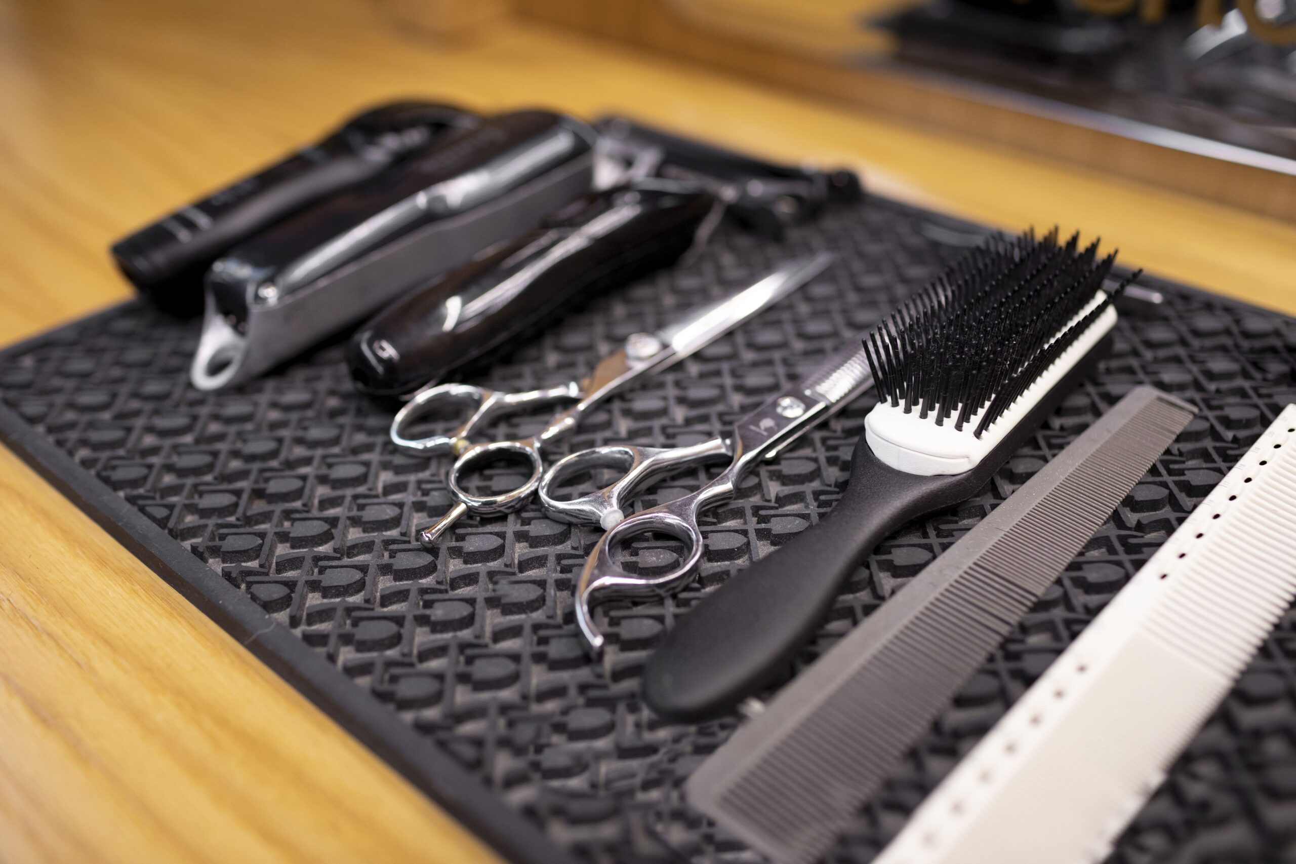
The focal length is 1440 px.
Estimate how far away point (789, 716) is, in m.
0.353
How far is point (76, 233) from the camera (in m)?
0.579
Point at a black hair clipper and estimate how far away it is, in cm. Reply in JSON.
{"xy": [385, 239], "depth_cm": 49.1}
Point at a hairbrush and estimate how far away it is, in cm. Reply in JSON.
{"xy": [905, 452], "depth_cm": 39.5}
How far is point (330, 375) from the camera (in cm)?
48.4
